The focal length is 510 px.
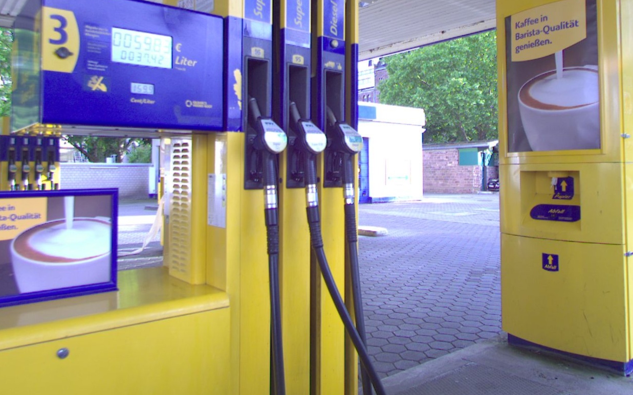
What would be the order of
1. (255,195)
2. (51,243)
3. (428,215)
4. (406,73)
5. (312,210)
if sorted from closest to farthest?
(51,243) < (312,210) < (428,215) < (255,195) < (406,73)

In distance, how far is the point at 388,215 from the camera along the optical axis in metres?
17.3

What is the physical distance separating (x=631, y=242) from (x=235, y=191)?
49.5 feet

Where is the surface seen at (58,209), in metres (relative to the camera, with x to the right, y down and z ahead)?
(-3.81, 0.17, 7.59)

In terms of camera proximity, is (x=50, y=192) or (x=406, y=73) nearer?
(x=50, y=192)

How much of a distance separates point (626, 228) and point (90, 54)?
15.7m

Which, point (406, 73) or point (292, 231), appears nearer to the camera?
point (292, 231)

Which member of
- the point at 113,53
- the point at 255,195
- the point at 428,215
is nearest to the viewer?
the point at 113,53

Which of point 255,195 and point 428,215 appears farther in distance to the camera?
point 255,195

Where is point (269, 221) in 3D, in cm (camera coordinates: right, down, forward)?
(-136, 64, 1497)

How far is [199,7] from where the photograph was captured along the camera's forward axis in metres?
1.52

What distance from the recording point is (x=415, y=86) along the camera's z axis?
38.7m

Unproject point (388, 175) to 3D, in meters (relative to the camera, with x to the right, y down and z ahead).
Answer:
(3.44, -1.02, 24.12)

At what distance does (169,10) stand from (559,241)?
11270mm

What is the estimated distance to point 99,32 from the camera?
137 cm

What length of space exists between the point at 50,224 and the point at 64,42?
7549 mm

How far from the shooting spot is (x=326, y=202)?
424 inches

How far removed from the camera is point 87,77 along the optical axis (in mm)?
1364

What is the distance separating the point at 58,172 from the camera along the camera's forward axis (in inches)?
296

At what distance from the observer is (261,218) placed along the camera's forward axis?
15771 mm

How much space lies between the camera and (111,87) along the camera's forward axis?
1.41 m

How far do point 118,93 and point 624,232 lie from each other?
14.3 m

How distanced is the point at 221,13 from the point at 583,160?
2.73 m
